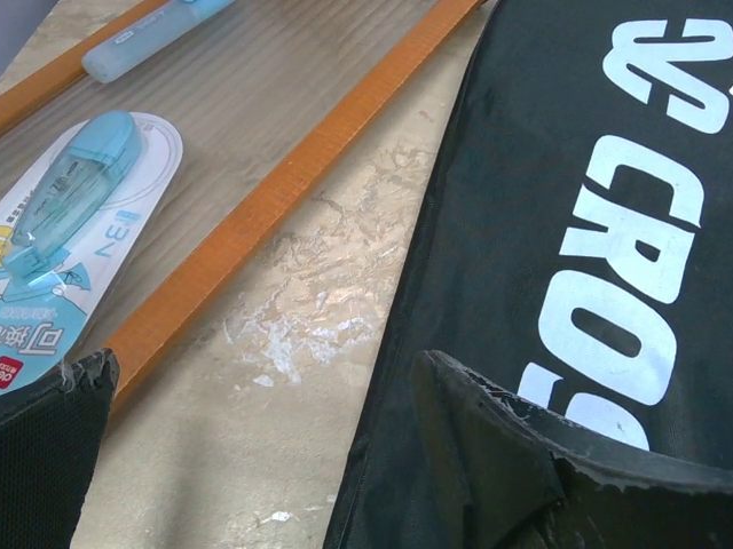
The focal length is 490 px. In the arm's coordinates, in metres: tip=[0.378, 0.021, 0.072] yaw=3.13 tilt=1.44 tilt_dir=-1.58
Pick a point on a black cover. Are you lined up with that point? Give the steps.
Black cover: pixel (624, 317)
Going straight down, the gripper lands at: (286, 425)
Error right in the picture ≈ 0.138 m
Error up in the picture ≈ 0.036 m
Picture right, in the arm's axes = (cos(yaw), sin(yaw)) = (cos(3.13), sin(3.13)) = (-1.000, 0.012)
Picture up, in the arm's axes = (-sin(yaw), cos(yaw)) = (-0.012, -1.000)
Move = error right * picture right + error up * picture up = 0.138 * (-1.000, 0.012) + 0.036 * (-0.012, -1.000) = (-0.138, -0.034) m
New position = tip + move = (0.378, 0.021) + (-0.138, -0.034) = (0.240, -0.013) m
Distance to move = sqrt((-0.138)^2 + (-0.034)^2) = 0.142 m
Lined up (within 0.02 m)? 0.142 >= 0.02, so no
